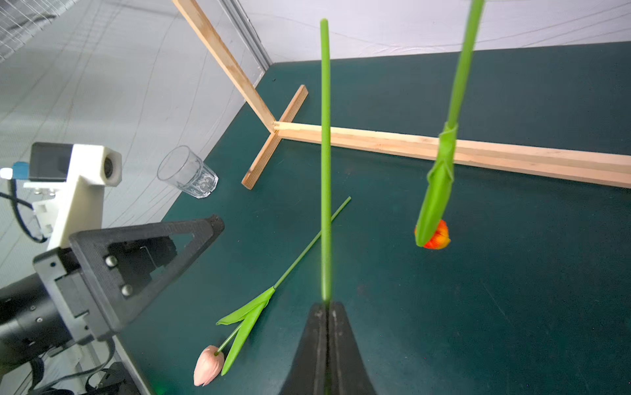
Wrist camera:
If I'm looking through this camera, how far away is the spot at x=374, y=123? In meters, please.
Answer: The camera is 0.441 m from the spot at x=374, y=123.
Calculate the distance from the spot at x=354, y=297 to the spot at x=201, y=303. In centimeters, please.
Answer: It comes to 26.6 cm.
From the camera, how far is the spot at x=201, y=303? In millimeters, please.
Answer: Close to 377 mm.
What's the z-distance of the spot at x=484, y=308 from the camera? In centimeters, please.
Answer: Looks like 24.5 cm.
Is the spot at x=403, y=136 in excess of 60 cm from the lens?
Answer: No
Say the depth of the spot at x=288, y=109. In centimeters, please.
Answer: Roughly 53.0 cm.
